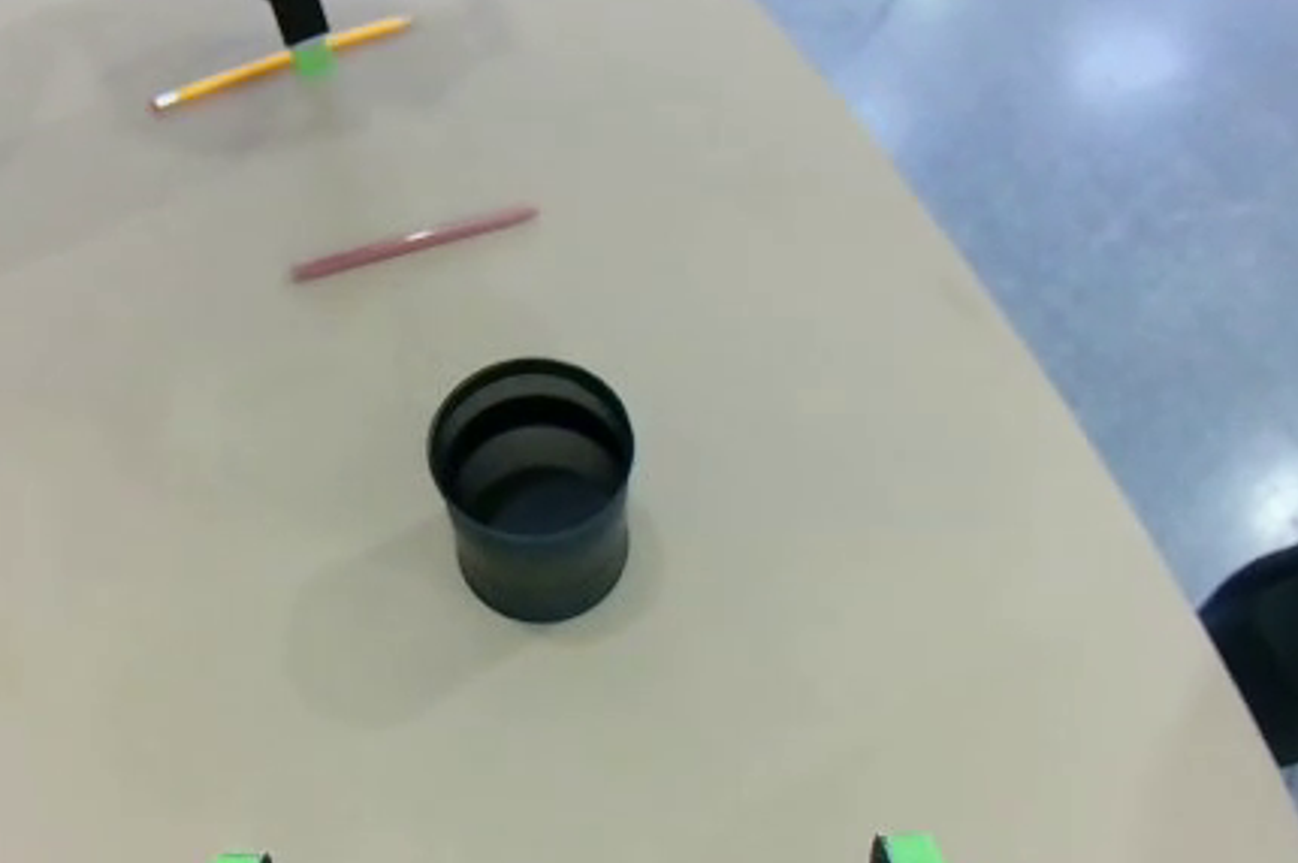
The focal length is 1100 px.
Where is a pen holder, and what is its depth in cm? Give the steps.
Pixel: (532, 442)
Opposite edges: (531, 360), (531, 620)
Span in the image = 620 − 360 = 260 px
Real span ≈ 11.8 cm
Distance from the camera = focal length × real span ÷ span in the image = 1100 × 11.8 ÷ 260 = 49.9 cm
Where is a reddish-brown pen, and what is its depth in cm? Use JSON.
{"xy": [466, 230], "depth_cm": 59.9}
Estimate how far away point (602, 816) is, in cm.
47.4
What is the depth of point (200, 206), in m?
0.62
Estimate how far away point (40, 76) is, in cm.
67.9
